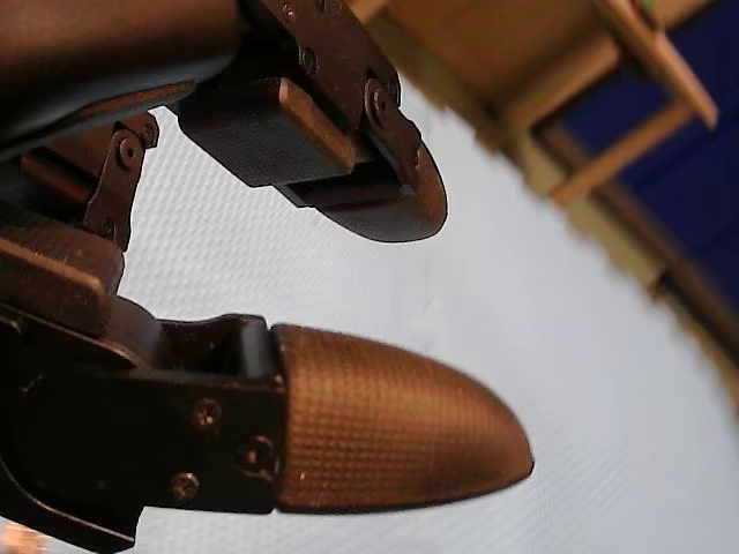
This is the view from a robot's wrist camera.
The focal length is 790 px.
- Is the point at 658,100 less than 510 centimetres from the camera? Return a boolean.
- True
- Please estimate how far the point at 658,100 lies from the point at 549,384. Measure in cm. A rough figure will do. Write numbers in words.
- Two hundred fifty-three centimetres
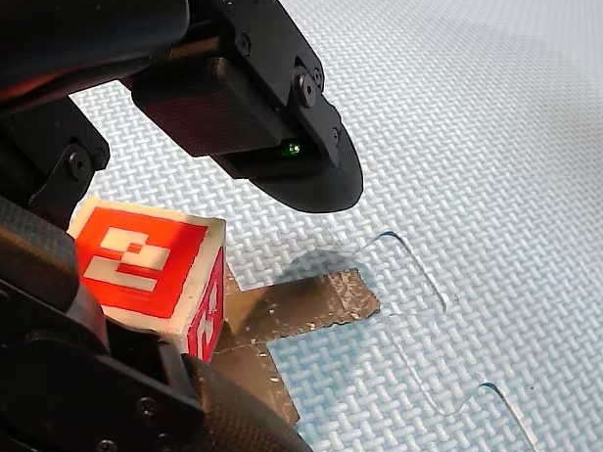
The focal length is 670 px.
- Is the point at 553,28 less than 50 centimetres from the camera? Return a boolean.
- True
- Please estimate how far the point at 538,284 lies from the point at 553,28. Measure in cm. A rough figure will do. Write numbers in words.
- Twenty-two centimetres
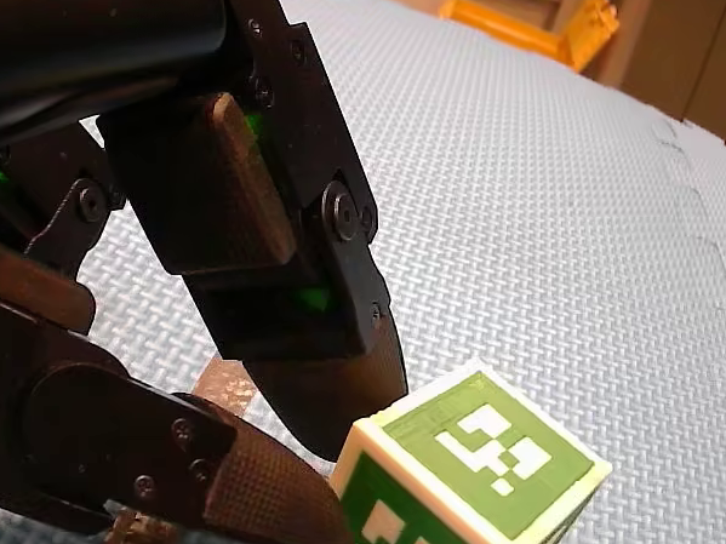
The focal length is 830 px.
- Is the point at 673,282 less than 66 centimetres from the camera? Return a boolean.
- True
- Please estimate how far the point at 402,303 lies from the point at 618,225. Measure in cm. A rough figure will do. Write numbers in words.
- Thirteen centimetres
